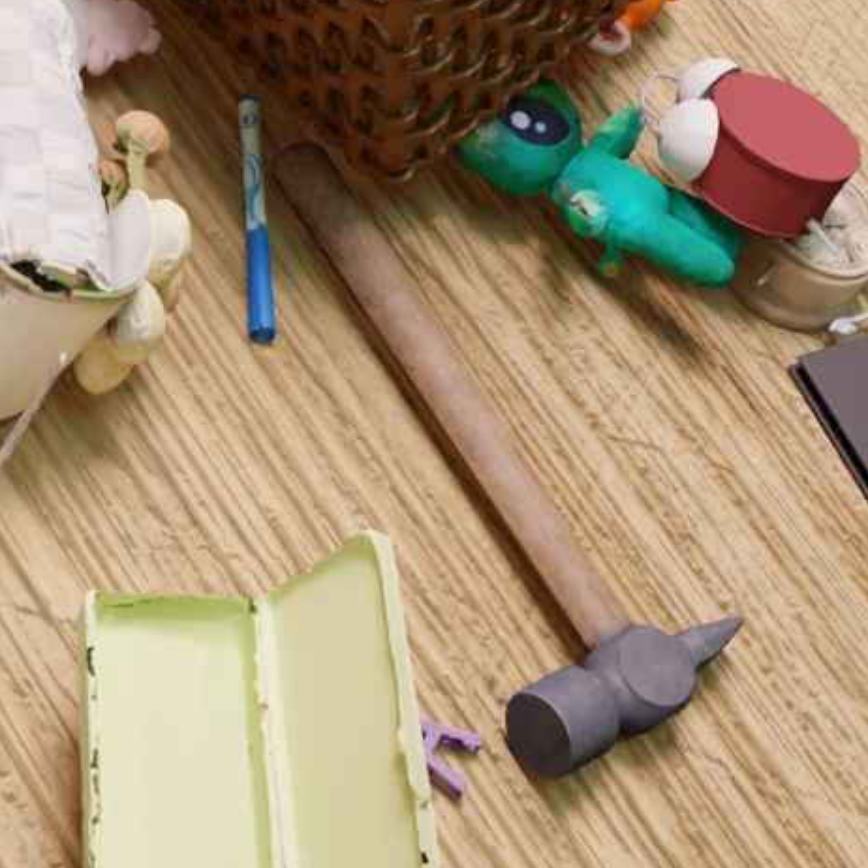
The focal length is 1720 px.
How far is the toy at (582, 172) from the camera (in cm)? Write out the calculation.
Opposite edges: (510, 102), (732, 278)
Actual span across the view ≈ 14.4 cm
Span in the image = √((732 − 510)² + (278 − 102)²) = 283 px
Distance = focal length × actual span / span in the image = 1720 × 14.4 / 283 = 87.5 cm
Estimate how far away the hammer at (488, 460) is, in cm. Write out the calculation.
Opposite edges: (268, 168), (709, 665)
Actual span across the view ≈ 30.3 cm
Span in the image = √((709 − 268)² + (665 − 168)²) = 664 px
Distance = focal length × actual span / span in the image = 1720 × 30.3 / 664 = 78.5 cm
